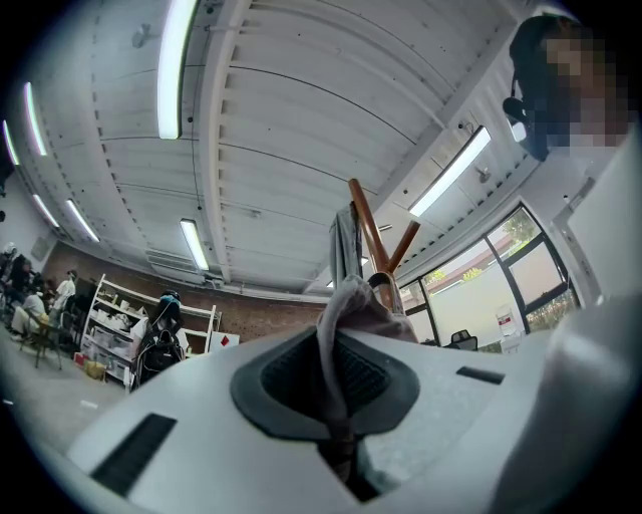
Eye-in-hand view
the coat stand at x=367, y=217 z-depth: 0.3 m.
the spot at x=233, y=302 z-depth: 3.2 m.
the spot at x=284, y=146 z-depth: 1.2 m.
the spot at x=242, y=274 z-depth: 3.2 m.
the spot at x=207, y=191 z-depth: 1.4 m.
the spot at x=430, y=180 z-depth: 1.5 m.
the spot at x=399, y=225 camera distance: 2.2 m.
